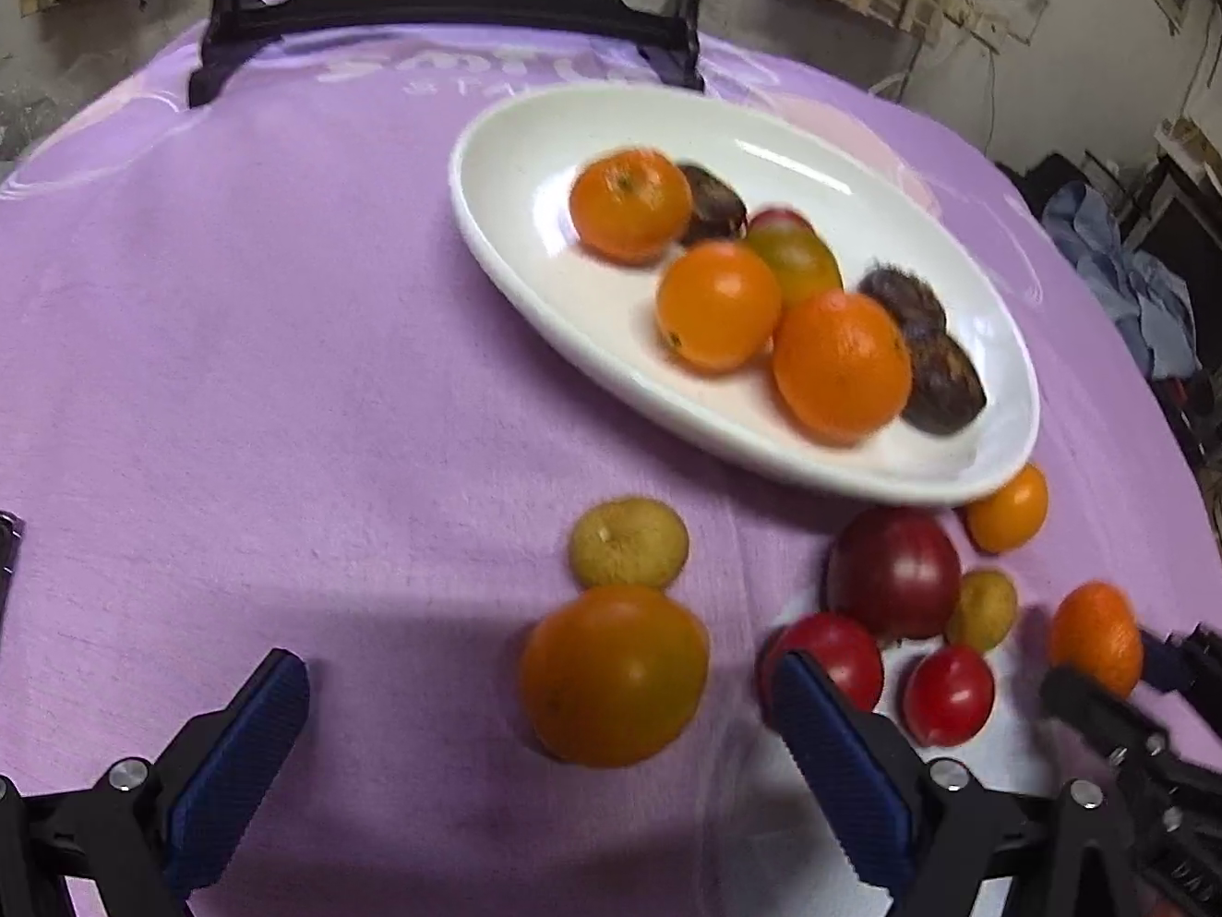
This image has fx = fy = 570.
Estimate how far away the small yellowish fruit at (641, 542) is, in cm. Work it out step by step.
Real size ≈ 2.9 cm
Edges: (567, 541), (689, 544)
Apparent size = √((689 − 567)² + (544 − 541)²) = 122 px
Depth = focal length × real size / apparent size = 570 × 2.9 / 122 = 13.5 cm
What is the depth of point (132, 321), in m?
0.159
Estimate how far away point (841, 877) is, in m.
0.106
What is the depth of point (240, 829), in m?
0.074
